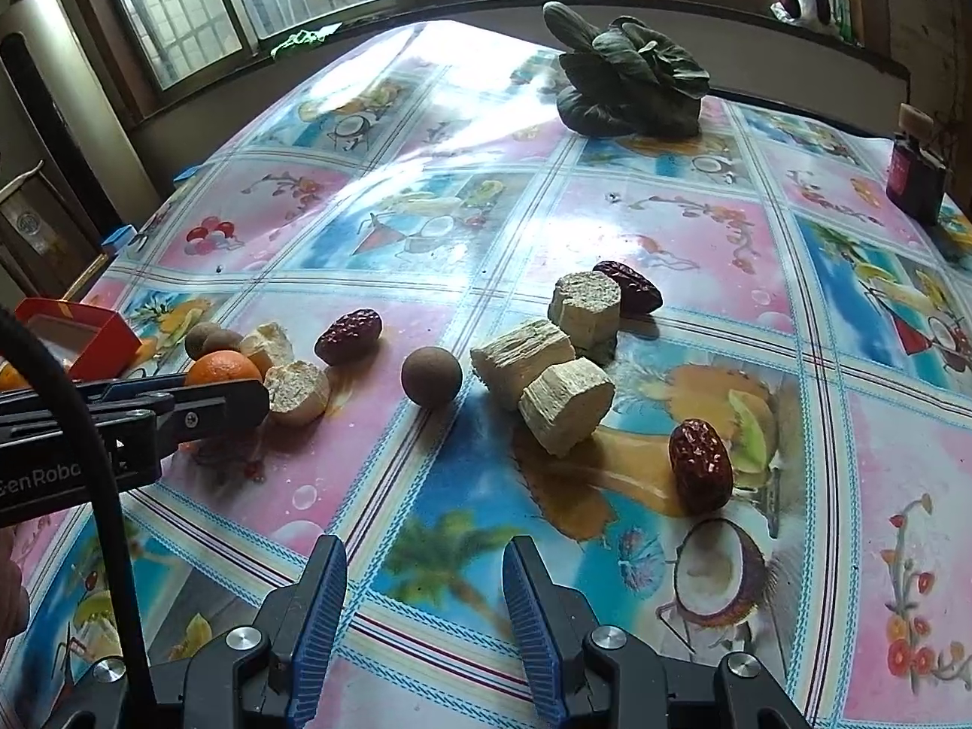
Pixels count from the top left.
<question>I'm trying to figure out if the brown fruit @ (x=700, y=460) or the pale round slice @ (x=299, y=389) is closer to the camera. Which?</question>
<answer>The brown fruit</answer>
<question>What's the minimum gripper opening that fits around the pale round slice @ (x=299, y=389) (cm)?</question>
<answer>2.5 cm</answer>
